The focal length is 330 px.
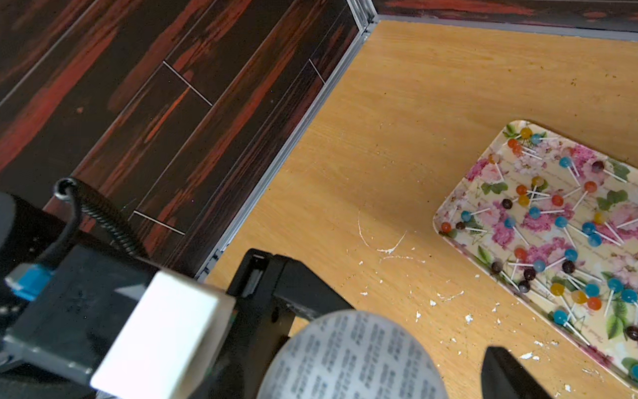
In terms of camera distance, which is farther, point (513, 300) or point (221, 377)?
point (513, 300)

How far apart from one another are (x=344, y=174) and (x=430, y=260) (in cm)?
22.8

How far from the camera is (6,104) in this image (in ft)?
1.596

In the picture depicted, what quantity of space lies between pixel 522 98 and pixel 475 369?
0.390 meters

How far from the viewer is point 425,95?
0.609m

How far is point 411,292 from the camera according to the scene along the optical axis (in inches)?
18.75

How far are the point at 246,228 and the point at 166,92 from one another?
0.903 feet

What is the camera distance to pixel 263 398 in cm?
9.6

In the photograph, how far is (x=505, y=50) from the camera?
0.559m

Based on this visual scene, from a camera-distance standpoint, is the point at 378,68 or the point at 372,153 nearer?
the point at 372,153

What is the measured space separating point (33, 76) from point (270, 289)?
51.9 centimetres

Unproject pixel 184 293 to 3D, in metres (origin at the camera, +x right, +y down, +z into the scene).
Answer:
(-0.039, 0.025, 0.105)

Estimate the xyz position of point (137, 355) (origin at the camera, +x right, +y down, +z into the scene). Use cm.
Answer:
(-4.9, 4.0, 10.1)

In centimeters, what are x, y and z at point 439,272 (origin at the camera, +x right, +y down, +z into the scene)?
(17.4, 9.7, 46.6)

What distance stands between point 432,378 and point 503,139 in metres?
0.490

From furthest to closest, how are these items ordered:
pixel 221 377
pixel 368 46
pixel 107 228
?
pixel 368 46 → pixel 107 228 → pixel 221 377

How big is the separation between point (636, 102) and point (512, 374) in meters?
0.544

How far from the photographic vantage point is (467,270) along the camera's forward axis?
1.467 ft

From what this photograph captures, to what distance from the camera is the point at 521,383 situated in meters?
0.077

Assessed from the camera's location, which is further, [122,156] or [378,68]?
[378,68]

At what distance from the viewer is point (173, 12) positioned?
572 millimetres

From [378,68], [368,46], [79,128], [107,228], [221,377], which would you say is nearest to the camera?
[221,377]

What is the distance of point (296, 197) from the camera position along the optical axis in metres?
0.668
